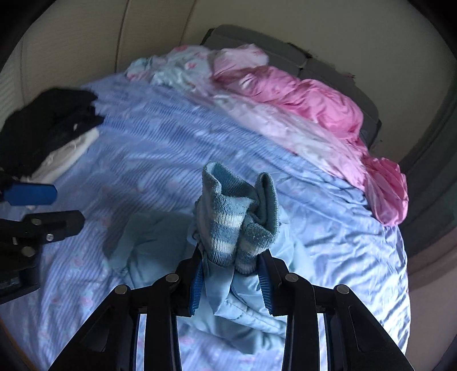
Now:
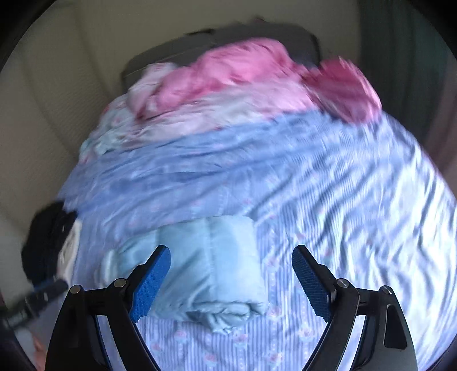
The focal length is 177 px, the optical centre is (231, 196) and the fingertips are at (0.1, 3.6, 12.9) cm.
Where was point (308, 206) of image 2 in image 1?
[333, 266]
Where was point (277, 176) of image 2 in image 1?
[324, 229]
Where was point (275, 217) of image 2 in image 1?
[312, 262]
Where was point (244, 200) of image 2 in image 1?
[296, 233]
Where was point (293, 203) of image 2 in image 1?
[326, 259]
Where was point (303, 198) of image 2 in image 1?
[332, 258]
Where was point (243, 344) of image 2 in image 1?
[248, 365]
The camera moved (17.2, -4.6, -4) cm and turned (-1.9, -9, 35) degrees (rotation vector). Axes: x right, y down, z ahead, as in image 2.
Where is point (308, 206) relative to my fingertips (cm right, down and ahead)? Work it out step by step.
In image 1: (333, 266)
Lens distortion: too large to triangulate
Depth ≈ 32.3 cm
Right of the camera ≈ 15.2 cm
Down from the camera ≈ 2.0 cm
From the fingertips = (right, down, depth) - fingertips = (15.2, 2.0, 32.3) - (0.1, 3.6, 12.9) = (15.1, -1.6, 19.4) cm
Between the fingers? no
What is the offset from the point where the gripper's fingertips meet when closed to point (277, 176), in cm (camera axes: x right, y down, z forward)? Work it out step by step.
In image 1: (324, 229)
Lens distortion: too large to triangulate
Depth ≈ 36.6 cm
Right of the camera ≈ 9.9 cm
Down from the camera ≈ -4.2 cm
From the fingertips = (right, down, depth) - fingertips = (9.9, -4.2, 36.6) - (0.1, 3.6, 12.9) = (9.8, -7.8, 23.7) cm
Between the fingers? no
